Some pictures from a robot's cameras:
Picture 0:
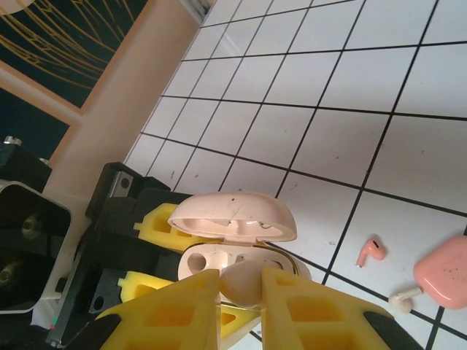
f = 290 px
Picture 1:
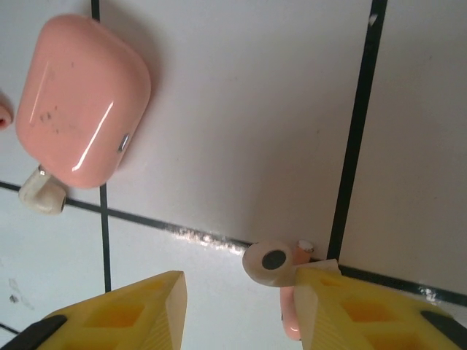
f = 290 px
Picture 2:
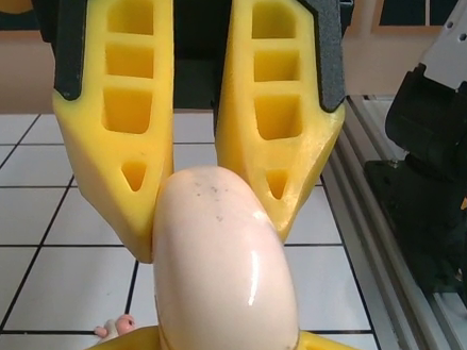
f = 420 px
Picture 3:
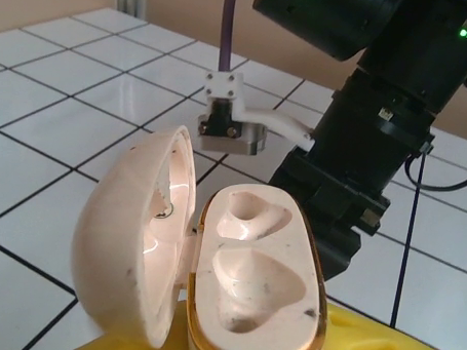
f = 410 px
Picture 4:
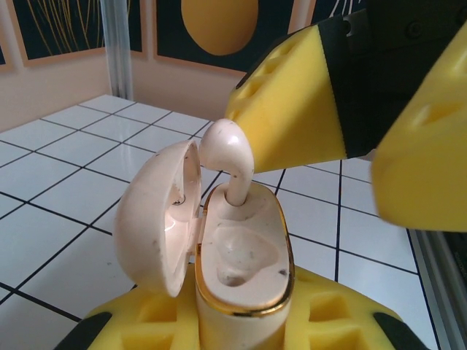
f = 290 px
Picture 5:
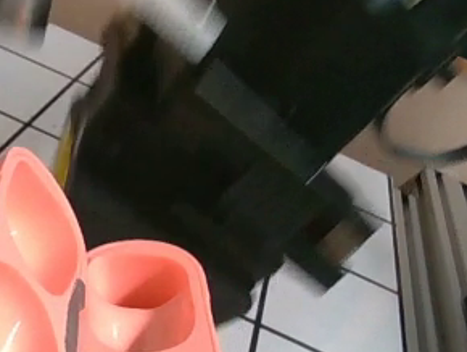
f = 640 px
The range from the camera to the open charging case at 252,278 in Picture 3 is 2.9 inches.
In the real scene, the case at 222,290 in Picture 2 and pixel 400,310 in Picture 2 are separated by 13.4 inches, point to point.
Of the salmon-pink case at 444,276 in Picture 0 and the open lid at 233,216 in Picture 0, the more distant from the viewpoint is the salmon-pink case.
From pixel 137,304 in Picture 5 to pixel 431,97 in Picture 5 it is 24.7 inches.
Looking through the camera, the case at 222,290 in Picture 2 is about 2.4 inches away.
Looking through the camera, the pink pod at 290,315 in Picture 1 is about 4.2 inches away.
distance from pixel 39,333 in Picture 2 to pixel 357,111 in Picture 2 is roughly 20.9 inches
